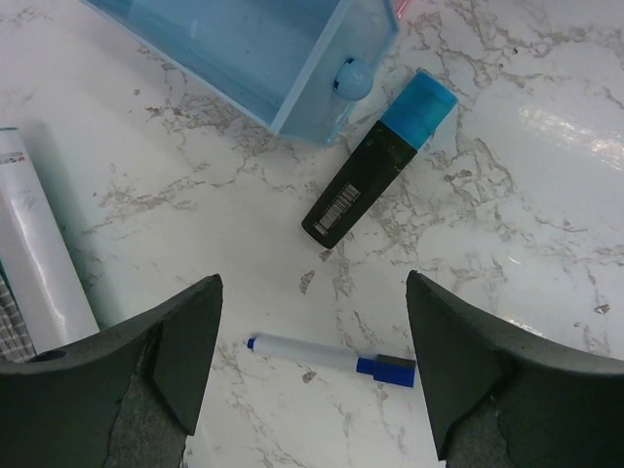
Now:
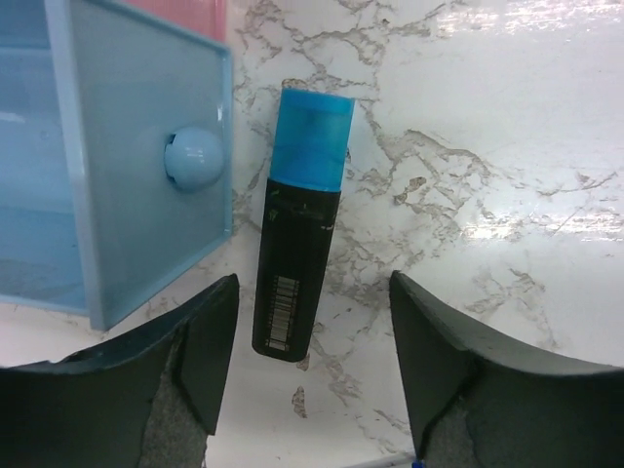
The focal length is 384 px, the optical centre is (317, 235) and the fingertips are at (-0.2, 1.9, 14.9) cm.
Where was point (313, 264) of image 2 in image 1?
[374, 188]
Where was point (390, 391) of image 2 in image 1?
[371, 303]
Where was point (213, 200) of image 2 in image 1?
[336, 115]
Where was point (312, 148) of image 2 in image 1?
[417, 115]
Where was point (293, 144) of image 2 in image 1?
[407, 107]
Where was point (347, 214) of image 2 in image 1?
[410, 171]
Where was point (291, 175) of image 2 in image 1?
[394, 124]
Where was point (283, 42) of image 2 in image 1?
[432, 44]
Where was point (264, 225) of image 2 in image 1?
[358, 148]
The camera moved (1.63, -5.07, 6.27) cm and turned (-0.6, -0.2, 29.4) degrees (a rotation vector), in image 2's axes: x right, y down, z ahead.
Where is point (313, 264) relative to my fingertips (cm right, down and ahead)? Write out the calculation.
Same point in image 1: (374, 188)
Lens distortion: small
With the camera's turn undone = (374, 188) rotated by (0.6, 0.2, -29.4) degrees = (344, 162)
Shift in y = 162 - 264 = -102 px
Pixels from centre = 162 - 235 = -73 px
Depth = (focal length × move down - pixels from centre × move ahead) / shift = (384 × (-5.07) - (-73) × 6.27) / (-102) = (-1946.88 - (-457.71)) / (-102) = -1489.17 / (-102) = 14.6 cm
Right of the camera = (x - centre x) × depth / focal length = (313 - 317) × 14.6 / 384 = -0.2 cm
Down from the camera = (y - centre y) × depth / focal length = (264 - 235) × 14.6 / 384 = 1.1 cm
From the fingertips = (right, down, depth) - fingertips = (-0.2, 1.1, 14.6) - (-0.2, 1.9, 14.9) = (0.0, -0.8, -0.3) cm
If I closed now, would that point be between the fingertips? yes
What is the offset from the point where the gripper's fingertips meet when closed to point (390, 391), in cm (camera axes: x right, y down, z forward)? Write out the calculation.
Same point in image 1: (371, 303)
Lens distortion: small
With the camera's turn undone = (371, 303) rotated by (0.6, 0.2, -29.4) degrees = (398, 264)
Shift in y = 264 - 391 = -127 px
Pixels from centre = 264 - 235 = 29 px
Depth = (focal length × move down - pixels from centre × move ahead) / shift = (384 × (-5.07) - 29 × 6.27) / (-127) = (-1946.88 - 181.83) / (-127) = -2128.71 / (-127) = 16.8 cm
Right of the camera = (x - centre x) × depth / focal length = (390 - 317) × 16.8 / 384 = 3.2 cm
Down from the camera = (y - centre y) × depth / focal length = (391 - 235) × 16.8 / 384 = 6.8 cm
From the fingertips = (right, down, depth) - fingertips = (3.2, 6.8, 16.8) - (-0.2, 1.9, 14.9) = (3.4, 4.9, 1.9) cm
If I closed now, would that point be between the fingertips? no
